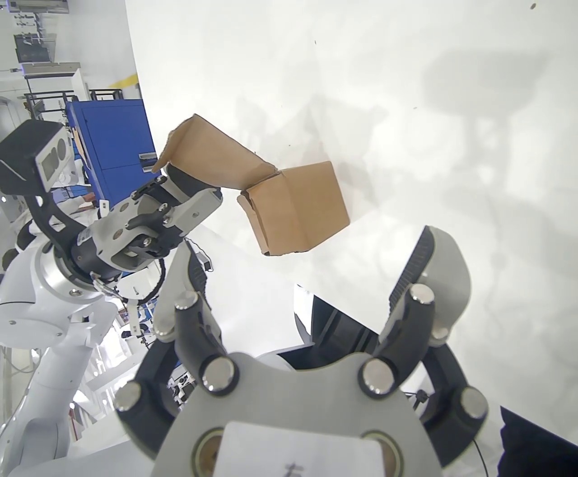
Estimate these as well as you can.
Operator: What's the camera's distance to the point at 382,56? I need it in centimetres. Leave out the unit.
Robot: 18.2
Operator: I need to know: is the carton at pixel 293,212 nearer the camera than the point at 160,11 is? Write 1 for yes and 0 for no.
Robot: 1
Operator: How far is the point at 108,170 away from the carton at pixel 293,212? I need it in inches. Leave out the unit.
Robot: 50.2
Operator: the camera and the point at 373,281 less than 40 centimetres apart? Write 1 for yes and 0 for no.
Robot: 1
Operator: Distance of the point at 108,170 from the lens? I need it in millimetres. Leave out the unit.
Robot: 1019
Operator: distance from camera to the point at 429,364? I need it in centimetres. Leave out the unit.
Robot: 7.9
